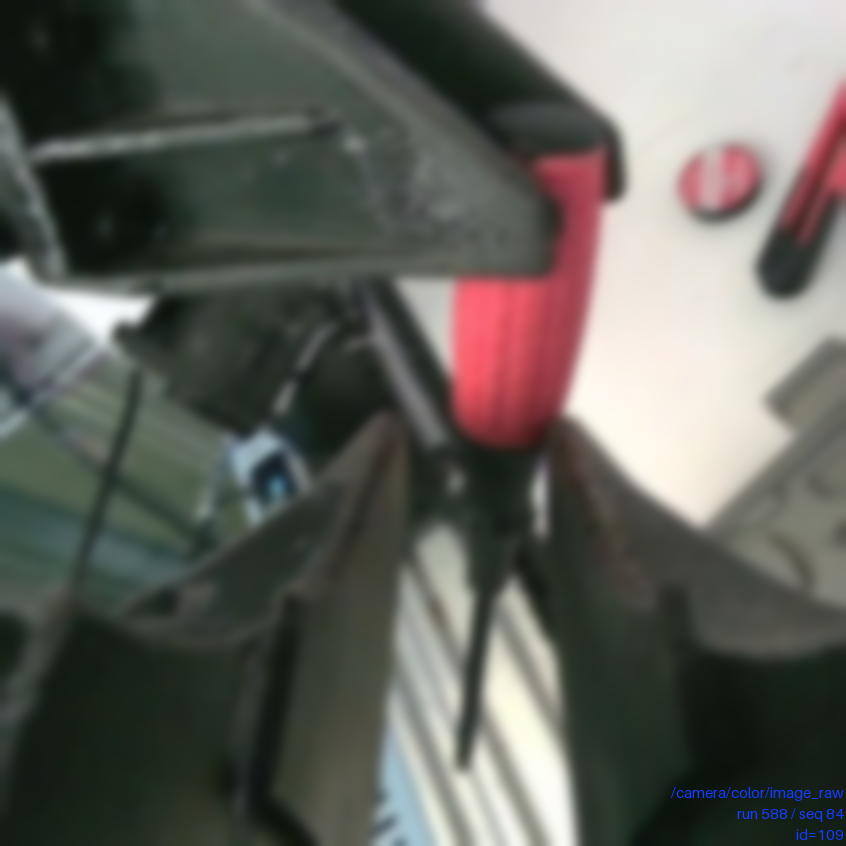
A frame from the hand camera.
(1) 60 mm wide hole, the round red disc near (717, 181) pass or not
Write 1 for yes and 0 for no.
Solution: 1
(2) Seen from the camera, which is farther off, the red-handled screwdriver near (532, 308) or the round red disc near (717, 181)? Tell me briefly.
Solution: The round red disc is further away.
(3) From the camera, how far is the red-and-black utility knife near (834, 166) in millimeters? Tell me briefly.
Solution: Roughly 428 mm.
